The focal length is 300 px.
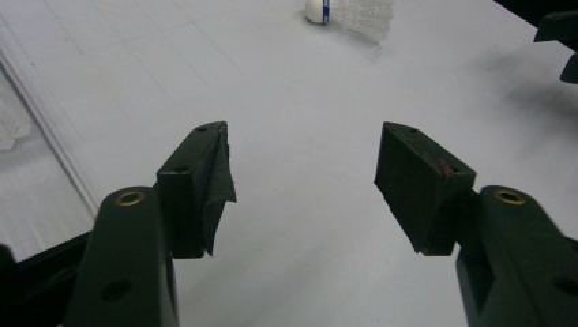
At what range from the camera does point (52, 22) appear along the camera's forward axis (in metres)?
0.221

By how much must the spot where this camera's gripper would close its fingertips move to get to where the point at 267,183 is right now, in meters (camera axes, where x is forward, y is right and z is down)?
(0.083, -0.019, 0.017)

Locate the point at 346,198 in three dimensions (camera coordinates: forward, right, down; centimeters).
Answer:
(19.8, 3.8, 2.3)

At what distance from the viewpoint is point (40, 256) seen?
65 millimetres

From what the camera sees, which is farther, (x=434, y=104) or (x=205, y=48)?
(x=434, y=104)

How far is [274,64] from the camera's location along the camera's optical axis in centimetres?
25.0

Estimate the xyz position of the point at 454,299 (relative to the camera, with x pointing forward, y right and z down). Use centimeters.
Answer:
(17.8, 10.0, 8.2)

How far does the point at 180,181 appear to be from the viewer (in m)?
0.076

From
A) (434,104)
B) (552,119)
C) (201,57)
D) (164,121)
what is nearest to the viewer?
(164,121)

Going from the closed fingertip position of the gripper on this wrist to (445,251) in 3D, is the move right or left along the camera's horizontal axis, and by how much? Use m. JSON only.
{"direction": "right", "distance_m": 0.040}

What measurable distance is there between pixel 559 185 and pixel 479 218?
25.4cm

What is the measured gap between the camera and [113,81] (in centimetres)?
20.5

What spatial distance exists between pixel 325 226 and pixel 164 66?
0.167 m

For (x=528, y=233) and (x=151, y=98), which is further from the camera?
(x=151, y=98)

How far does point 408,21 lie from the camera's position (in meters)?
0.338

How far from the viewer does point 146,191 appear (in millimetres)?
77

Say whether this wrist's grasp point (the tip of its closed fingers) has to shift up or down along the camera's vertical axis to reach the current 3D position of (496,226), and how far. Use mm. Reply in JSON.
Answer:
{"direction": "down", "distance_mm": 19}

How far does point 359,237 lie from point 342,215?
0.66 inches

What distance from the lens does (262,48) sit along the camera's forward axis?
0.258 metres

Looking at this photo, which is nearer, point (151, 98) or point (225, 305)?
point (225, 305)

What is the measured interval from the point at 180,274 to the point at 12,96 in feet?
0.507

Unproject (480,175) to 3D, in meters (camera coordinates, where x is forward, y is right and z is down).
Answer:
(0.237, 0.154, 0.009)

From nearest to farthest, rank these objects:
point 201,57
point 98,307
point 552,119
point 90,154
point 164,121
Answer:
point 98,307, point 90,154, point 164,121, point 201,57, point 552,119

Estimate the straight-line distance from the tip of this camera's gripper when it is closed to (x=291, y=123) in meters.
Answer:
0.116

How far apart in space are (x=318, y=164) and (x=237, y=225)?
0.232ft

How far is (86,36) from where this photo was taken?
0.221 m

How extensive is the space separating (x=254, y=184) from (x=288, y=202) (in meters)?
0.024
